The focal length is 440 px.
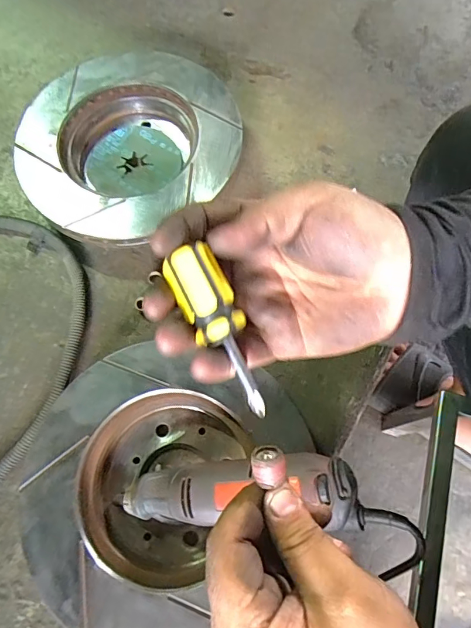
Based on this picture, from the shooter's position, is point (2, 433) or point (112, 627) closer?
point (112, 627)

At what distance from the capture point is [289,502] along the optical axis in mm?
189

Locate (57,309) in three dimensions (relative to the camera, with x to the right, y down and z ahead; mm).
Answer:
(-195, -5, 477)

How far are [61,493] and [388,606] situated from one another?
0.984 ft

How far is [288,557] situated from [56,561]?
26.8 centimetres

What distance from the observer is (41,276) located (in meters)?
0.493

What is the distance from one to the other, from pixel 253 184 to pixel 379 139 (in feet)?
0.557

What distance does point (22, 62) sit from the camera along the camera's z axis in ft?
1.968

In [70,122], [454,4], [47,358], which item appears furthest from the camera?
[454,4]

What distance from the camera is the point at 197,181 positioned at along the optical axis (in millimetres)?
479

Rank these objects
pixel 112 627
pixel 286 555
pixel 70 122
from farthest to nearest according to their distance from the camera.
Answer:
pixel 70 122 > pixel 112 627 > pixel 286 555

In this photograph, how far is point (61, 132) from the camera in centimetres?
51.4

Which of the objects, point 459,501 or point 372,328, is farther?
point 459,501

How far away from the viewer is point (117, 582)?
350 mm

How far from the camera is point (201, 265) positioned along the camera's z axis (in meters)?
0.191

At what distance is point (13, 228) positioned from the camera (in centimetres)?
50.6

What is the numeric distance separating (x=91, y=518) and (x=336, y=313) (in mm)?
294

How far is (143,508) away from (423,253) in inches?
12.30

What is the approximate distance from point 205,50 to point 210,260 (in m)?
0.525

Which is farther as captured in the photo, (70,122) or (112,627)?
(70,122)

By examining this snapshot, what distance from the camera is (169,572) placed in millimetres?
370

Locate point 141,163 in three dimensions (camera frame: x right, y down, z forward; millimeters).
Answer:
(-114, -182, 529)

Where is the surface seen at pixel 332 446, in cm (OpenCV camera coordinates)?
(9.6, 13.2, 43.2)
